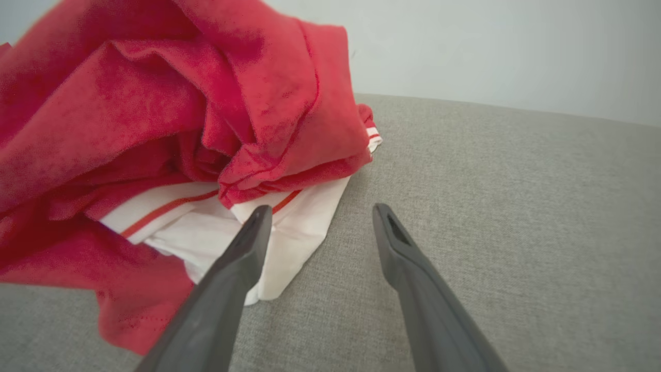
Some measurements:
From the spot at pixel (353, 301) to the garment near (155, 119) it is 5 inches.
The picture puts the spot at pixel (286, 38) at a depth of 3 inches.
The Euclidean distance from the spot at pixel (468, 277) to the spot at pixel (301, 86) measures 5 inches.
